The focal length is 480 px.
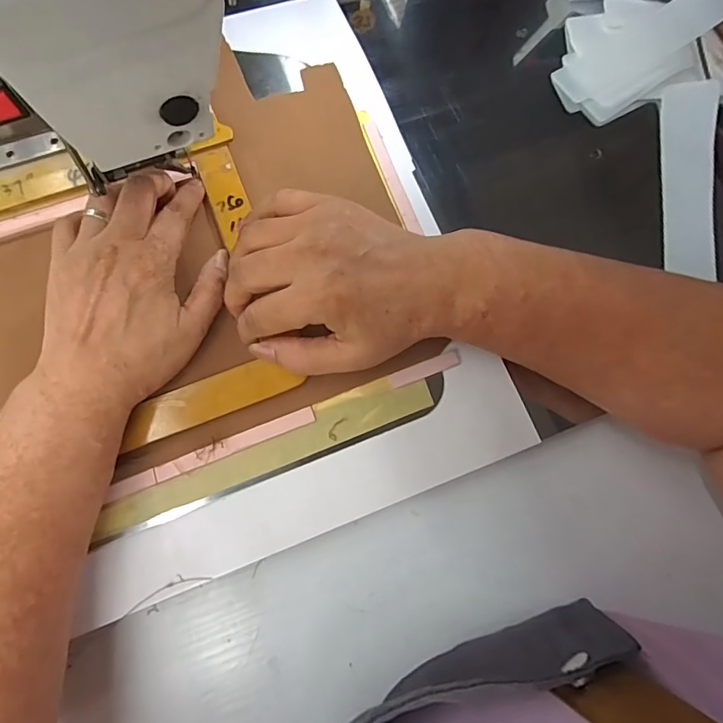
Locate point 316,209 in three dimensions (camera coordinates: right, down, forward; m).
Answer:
(-0.027, -0.087, 0.260)

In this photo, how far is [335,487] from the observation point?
315 mm

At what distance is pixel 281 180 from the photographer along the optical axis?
324 millimetres

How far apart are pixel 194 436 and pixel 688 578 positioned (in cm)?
32.2

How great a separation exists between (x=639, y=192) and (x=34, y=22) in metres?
0.385

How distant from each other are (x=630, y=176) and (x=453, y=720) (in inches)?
14.32

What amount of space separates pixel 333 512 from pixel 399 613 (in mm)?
69

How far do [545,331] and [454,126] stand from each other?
0.185 m

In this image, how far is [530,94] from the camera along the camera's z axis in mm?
369

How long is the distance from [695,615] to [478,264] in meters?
0.258

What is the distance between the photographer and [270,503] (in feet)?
1.005

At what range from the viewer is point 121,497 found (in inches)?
10.89

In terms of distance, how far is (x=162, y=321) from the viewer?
0.265 m

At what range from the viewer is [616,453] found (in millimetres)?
334

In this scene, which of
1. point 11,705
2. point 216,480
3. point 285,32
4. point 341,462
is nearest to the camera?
point 11,705

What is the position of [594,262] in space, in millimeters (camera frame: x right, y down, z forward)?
(130, -58, 278)

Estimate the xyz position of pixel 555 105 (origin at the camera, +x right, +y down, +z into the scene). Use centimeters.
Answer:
(15.0, -20.3, 37.3)

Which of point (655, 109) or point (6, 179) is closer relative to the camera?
point (6, 179)

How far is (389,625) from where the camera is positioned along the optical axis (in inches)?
12.02

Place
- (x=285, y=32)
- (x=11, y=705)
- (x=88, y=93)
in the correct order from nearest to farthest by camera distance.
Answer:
(x=88, y=93) → (x=11, y=705) → (x=285, y=32)

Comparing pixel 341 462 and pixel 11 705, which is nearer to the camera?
pixel 11 705

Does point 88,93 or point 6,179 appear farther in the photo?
point 6,179

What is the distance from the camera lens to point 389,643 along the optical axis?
30.3 cm
